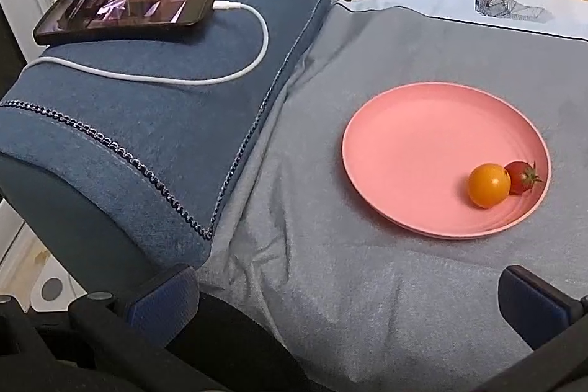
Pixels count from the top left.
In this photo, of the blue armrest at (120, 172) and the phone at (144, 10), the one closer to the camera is the blue armrest.
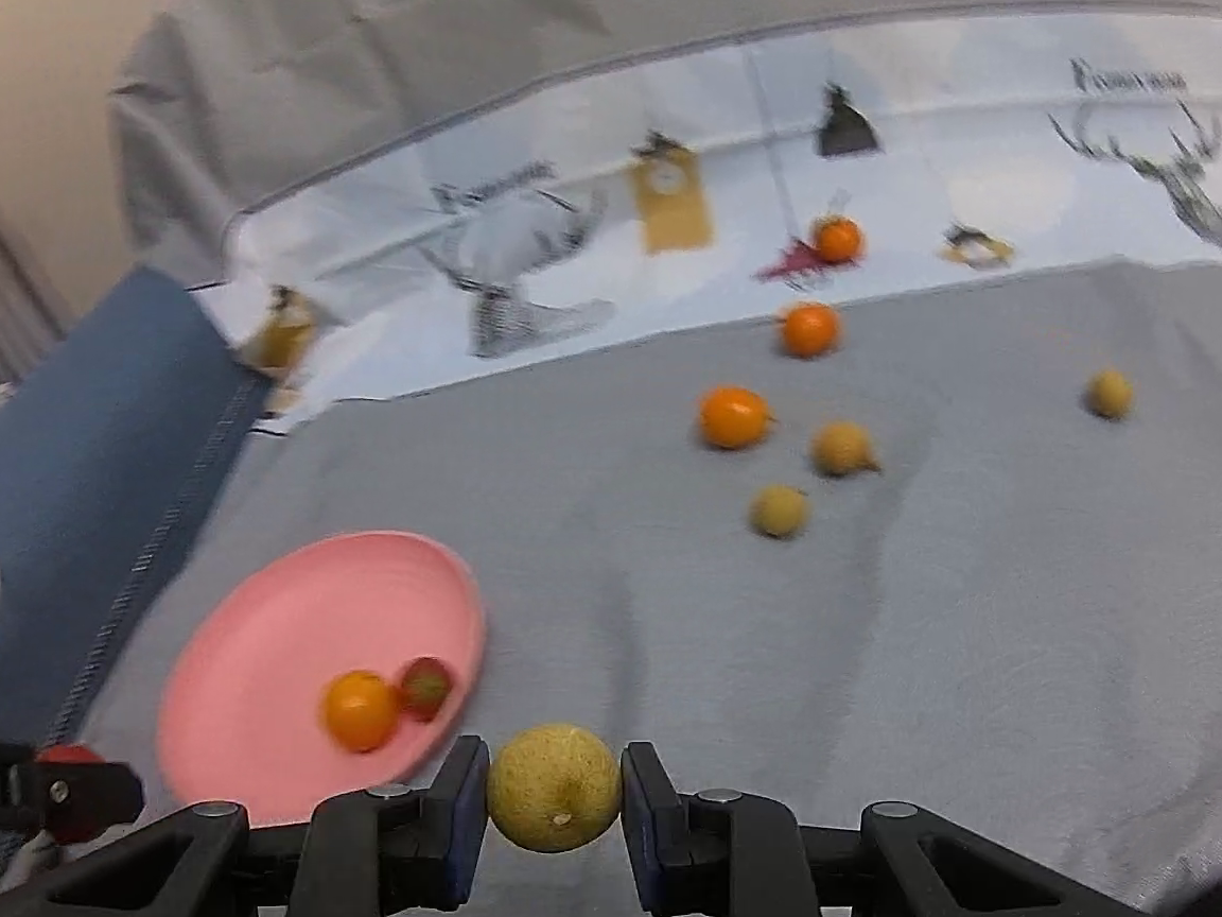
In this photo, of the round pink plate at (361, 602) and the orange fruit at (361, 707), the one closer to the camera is the orange fruit.
